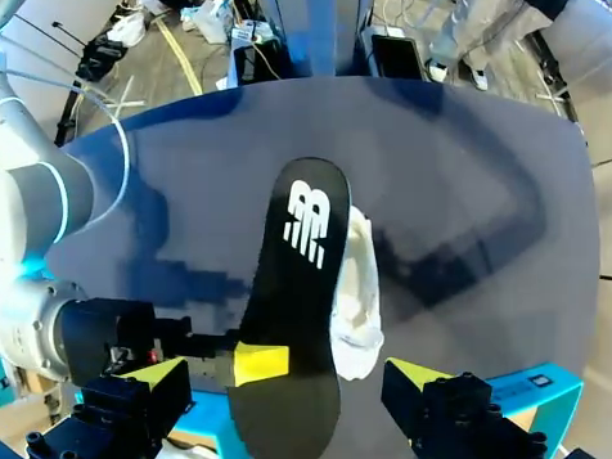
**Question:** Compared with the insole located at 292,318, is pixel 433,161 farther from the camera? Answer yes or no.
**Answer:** Yes

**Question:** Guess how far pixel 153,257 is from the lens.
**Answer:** 0.499 m

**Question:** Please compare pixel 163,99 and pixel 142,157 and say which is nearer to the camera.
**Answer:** Pixel 142,157

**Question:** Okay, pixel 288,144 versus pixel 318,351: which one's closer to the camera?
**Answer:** Pixel 318,351

